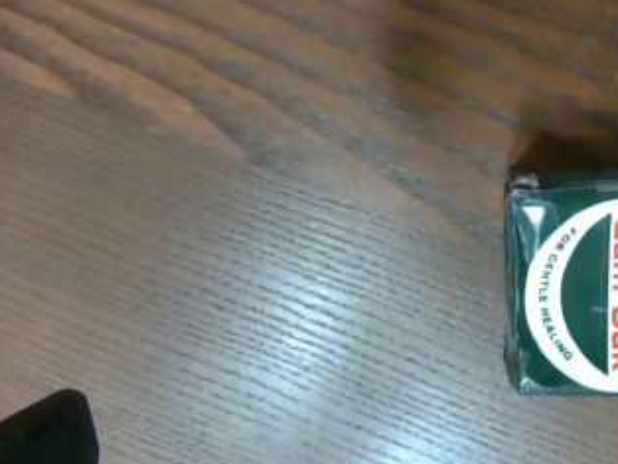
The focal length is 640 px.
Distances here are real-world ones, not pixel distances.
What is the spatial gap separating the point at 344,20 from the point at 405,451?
0.144 meters

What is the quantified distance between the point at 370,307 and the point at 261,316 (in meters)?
0.037

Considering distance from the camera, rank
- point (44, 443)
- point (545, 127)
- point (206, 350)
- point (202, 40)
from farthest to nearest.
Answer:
point (206, 350) > point (202, 40) > point (545, 127) > point (44, 443)

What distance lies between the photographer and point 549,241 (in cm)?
16.7

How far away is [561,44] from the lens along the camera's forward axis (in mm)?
178

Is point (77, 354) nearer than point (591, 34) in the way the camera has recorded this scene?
No

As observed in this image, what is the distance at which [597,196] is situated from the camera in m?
0.161

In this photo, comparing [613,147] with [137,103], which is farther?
[137,103]

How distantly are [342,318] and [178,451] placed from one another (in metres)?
0.081

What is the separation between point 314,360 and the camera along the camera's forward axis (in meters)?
0.221

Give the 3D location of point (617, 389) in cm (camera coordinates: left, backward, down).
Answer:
(-8.6, -17.1, 4.4)

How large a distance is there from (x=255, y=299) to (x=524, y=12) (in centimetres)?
12.5

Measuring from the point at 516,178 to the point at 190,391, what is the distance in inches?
5.32

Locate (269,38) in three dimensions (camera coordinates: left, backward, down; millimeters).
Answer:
(12, -199, -60)

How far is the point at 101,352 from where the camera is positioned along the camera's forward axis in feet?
0.788

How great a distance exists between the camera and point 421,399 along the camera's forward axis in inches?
8.45

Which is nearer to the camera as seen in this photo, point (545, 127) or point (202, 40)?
point (545, 127)

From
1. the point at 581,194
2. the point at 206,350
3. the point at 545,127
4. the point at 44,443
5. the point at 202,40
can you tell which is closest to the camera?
the point at 44,443

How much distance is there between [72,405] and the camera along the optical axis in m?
0.100

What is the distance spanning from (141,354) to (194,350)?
20 millimetres

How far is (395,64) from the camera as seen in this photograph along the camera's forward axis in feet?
0.628

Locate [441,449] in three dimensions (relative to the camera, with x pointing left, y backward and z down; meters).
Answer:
(-0.045, -0.217, 0.074)

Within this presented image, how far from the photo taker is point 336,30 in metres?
0.194
